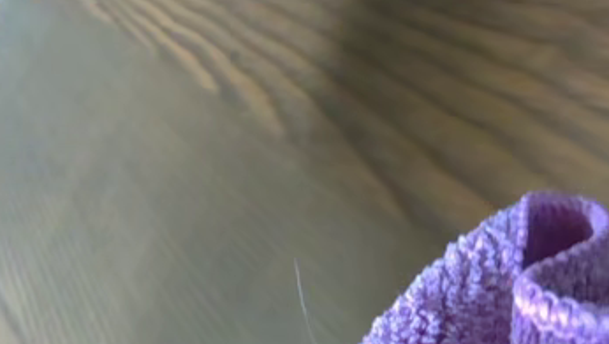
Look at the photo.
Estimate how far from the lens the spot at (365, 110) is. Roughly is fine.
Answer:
roughly 214 mm
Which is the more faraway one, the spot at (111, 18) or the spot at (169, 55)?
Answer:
the spot at (111, 18)
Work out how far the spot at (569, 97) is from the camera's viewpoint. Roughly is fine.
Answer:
roughly 161 mm
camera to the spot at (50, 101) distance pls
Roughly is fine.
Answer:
roughly 424 mm
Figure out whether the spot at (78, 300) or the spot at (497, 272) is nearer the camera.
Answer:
the spot at (497, 272)
